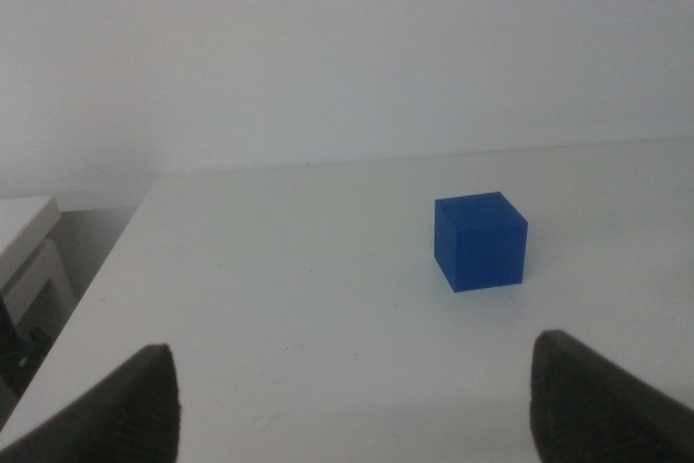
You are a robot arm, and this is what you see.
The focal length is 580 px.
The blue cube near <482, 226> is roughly 2.7 in across.
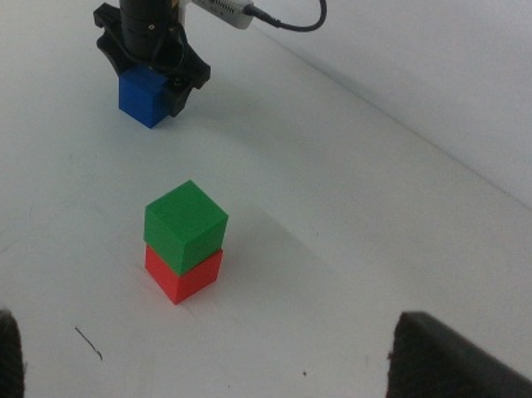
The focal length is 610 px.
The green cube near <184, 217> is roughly 2.6 in across.
